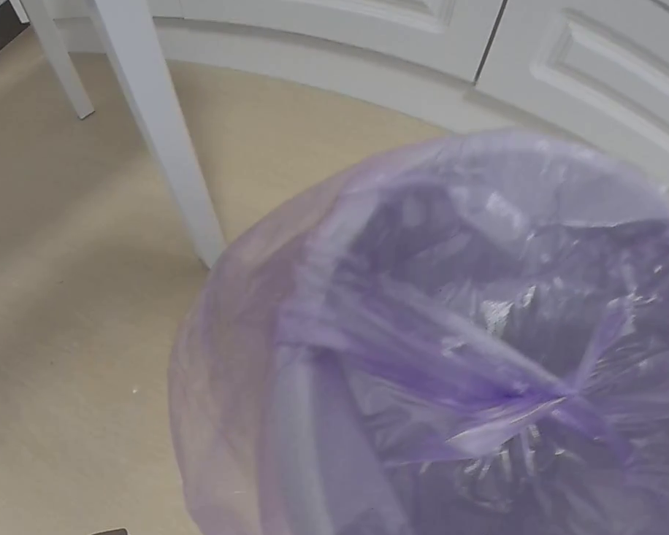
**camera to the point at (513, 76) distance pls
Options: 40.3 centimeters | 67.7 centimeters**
40.3 centimeters

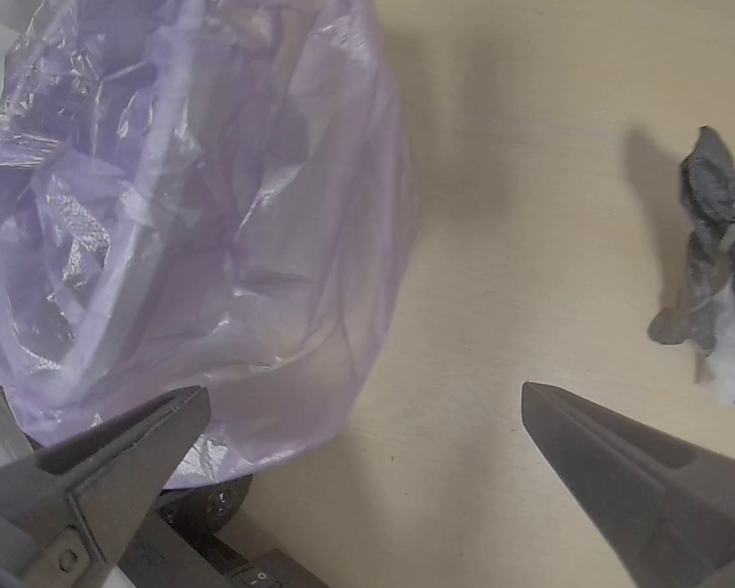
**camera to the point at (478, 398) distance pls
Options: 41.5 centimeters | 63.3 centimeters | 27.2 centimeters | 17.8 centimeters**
27.2 centimeters

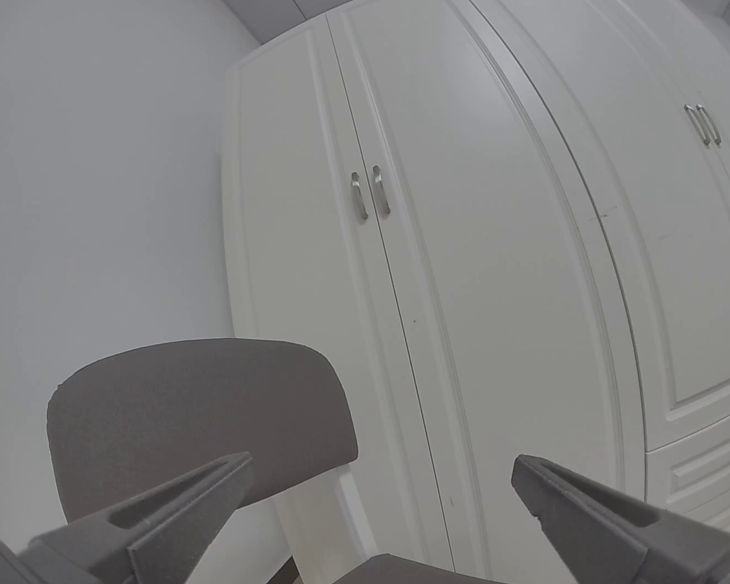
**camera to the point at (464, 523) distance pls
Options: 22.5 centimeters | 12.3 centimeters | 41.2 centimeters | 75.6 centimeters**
41.2 centimeters

